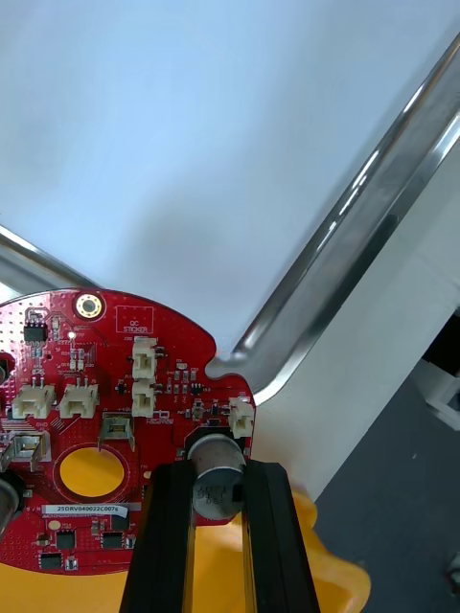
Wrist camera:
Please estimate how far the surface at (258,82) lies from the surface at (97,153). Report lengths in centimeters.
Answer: About 9.5 cm, straight-line.
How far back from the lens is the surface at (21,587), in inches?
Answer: It's 9.9 in away.
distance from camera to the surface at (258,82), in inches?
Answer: It's roughly 8.1 in from the lens.
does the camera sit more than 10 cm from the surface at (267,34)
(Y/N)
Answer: Y
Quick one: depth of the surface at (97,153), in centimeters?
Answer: Depth: 19.5 cm.
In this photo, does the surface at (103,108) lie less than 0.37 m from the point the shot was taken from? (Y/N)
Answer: Y
